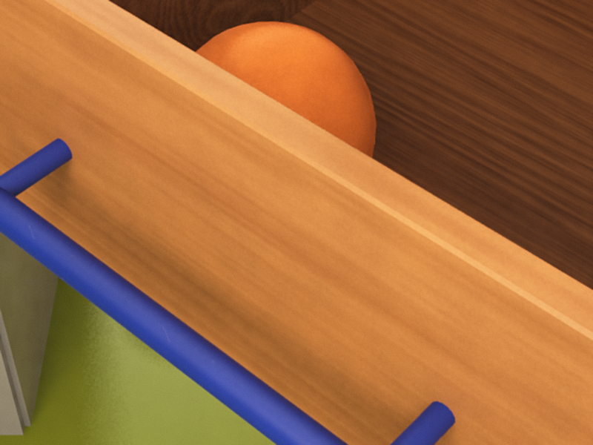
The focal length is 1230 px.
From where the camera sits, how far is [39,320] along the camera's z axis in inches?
29.46

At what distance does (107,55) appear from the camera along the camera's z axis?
33.7 centimetres

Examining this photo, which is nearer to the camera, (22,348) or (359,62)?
(359,62)

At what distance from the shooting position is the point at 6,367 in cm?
67.8

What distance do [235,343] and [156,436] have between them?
358 millimetres

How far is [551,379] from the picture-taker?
0.919ft

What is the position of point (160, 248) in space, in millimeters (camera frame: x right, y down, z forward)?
(-42, 8, 380)

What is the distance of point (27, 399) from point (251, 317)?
15.28 inches

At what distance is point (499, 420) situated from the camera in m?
0.304

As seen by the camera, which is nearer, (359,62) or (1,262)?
(359,62)

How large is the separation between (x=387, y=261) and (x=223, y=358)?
56 millimetres

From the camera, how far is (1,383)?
0.686m

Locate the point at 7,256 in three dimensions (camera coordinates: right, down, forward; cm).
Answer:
(-15.5, 1.8, 66.2)

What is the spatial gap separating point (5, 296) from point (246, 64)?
311mm

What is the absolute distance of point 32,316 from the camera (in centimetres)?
72.7

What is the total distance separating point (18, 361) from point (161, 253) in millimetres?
339

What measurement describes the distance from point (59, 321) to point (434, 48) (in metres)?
0.362

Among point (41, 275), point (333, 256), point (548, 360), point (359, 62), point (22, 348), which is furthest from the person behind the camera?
point (41, 275)

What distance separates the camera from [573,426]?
0.284 metres

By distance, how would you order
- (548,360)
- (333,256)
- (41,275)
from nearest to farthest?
(548,360) < (333,256) < (41,275)

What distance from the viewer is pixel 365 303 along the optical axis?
12.46 inches

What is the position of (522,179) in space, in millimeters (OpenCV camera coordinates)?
(85, -16, 464)

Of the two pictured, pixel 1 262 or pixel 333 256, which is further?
pixel 1 262
